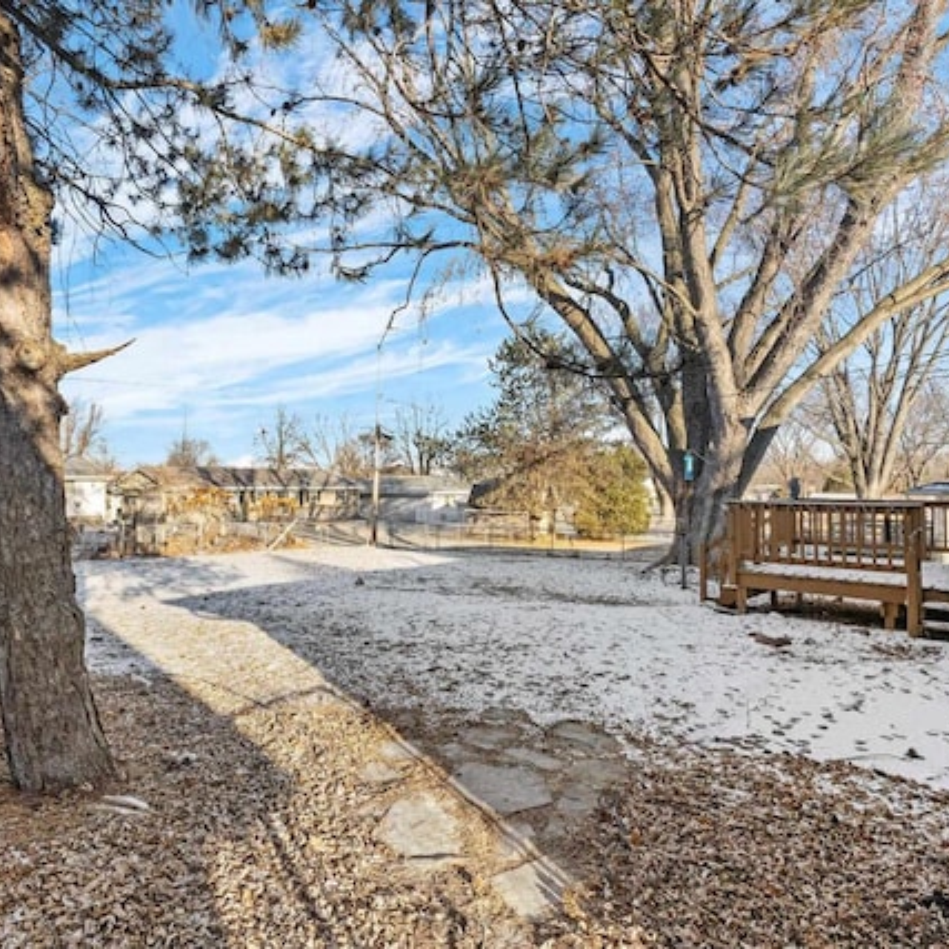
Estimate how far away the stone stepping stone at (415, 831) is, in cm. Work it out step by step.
Endpoints: (377, 831), (462, 832)
Physical size ≈ 32.4 cm
Apparent size = sqrt((462 - 377)^2 + (832 - 831)^2) = 85 px
Focal length ≈ 710 px
Depth = focal length * physical size / apparent size = 710 * 32.4 / 85 = 270.6 cm
